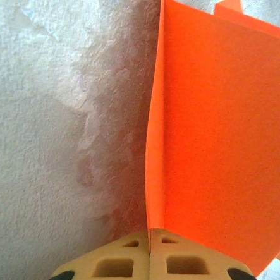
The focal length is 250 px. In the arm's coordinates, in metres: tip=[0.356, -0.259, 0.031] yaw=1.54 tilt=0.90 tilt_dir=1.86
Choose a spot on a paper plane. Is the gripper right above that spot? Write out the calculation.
Paper plane: pixel (244, 145)
Spot straight below the gripper: (124, 228)
Gap right in the picture ≈ 0.029 m
Gap up in the picture ≈ 0.036 m
Picture right, in the arm's axes = (cos(yaw), sin(yaw)) = (cos(1.54), sin(1.54)) = (0.031, 1.000)
Picture up, in the arm's axes = (-sin(yaw), cos(yaw)) = (-1.000, 0.031)
Move = gap right × picture right + gap up × picture up = 0.029 × (0.031, 1.000) + 0.036 × (-1.000, 0.031) = (-0.035, 0.030) m
Goal = tip + move = (0.356, -0.259) + (-0.035, 0.030) = (0.321, -0.229) m
Length of the move = √((-0.035)² + 0.030²) = 0.046 m
Lined up (within 0.02 m)? 0.046 ≥ 0.02, so no
